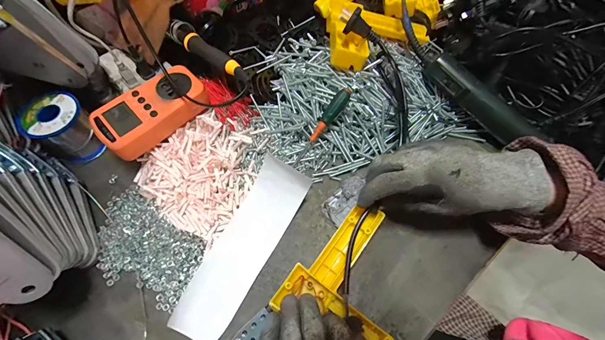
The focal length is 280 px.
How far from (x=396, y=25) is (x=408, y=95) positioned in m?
0.11

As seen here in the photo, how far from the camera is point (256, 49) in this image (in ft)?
1.39

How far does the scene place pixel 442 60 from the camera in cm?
38.4

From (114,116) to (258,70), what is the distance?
0.19 meters

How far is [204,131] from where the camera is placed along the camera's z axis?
0.36m

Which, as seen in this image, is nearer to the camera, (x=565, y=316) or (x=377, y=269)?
(x=377, y=269)

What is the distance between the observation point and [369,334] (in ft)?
0.93

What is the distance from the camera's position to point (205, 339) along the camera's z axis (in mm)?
283

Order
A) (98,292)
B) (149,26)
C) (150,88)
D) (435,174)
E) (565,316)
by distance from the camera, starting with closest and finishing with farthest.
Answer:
1. (435,174)
2. (98,292)
3. (150,88)
4. (149,26)
5. (565,316)

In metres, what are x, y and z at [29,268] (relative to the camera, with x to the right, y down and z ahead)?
(-0.213, 0.077, 0.221)

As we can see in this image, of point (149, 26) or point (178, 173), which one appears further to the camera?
point (149, 26)

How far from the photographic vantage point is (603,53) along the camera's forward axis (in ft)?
1.10

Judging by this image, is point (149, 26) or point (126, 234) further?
point (149, 26)

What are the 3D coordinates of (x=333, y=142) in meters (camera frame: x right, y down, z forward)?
(0.041, -0.036, 0.376)

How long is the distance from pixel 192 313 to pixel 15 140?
286 mm

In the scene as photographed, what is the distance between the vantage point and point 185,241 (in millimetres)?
321

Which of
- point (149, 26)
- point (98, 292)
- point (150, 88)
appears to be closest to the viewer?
point (98, 292)

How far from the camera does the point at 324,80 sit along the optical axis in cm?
37.2

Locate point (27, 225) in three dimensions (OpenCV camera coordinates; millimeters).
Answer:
(-226, 46, 233)

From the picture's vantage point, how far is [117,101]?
13.17 inches

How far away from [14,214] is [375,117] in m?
0.37

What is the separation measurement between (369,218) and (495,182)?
122mm

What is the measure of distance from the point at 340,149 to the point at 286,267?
0.16 meters
